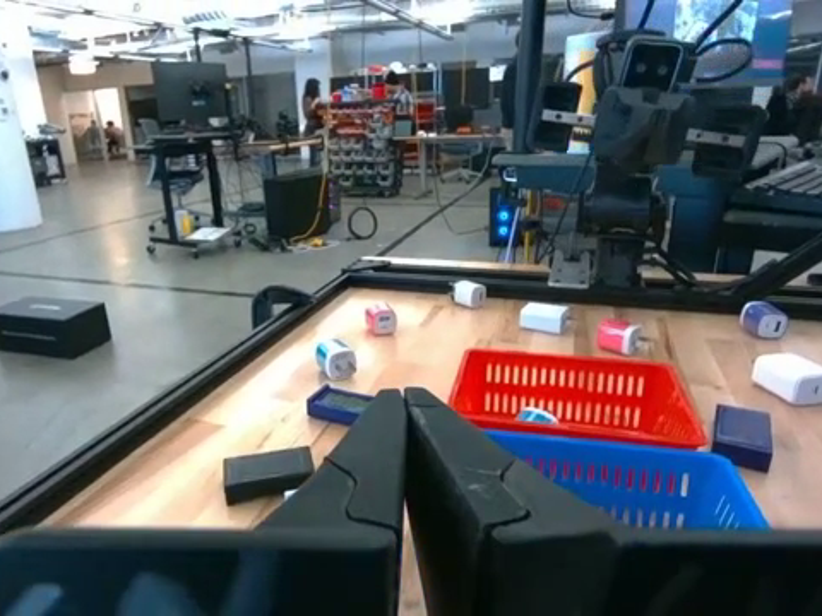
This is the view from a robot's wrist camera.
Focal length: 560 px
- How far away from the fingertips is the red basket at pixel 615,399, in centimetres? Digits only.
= 37.8
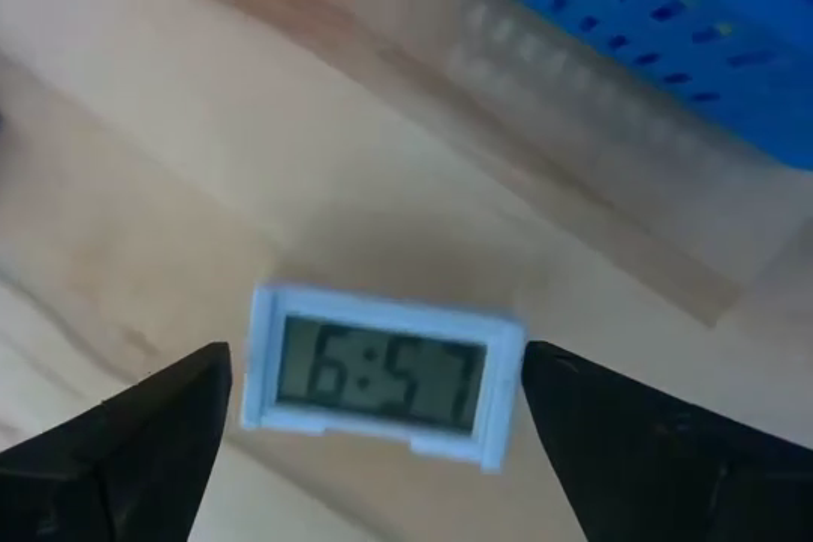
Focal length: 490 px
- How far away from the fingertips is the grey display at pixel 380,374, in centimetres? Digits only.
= 0.4
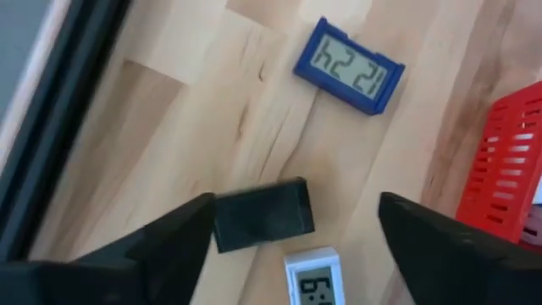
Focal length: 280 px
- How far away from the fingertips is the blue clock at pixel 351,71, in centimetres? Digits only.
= 9.7
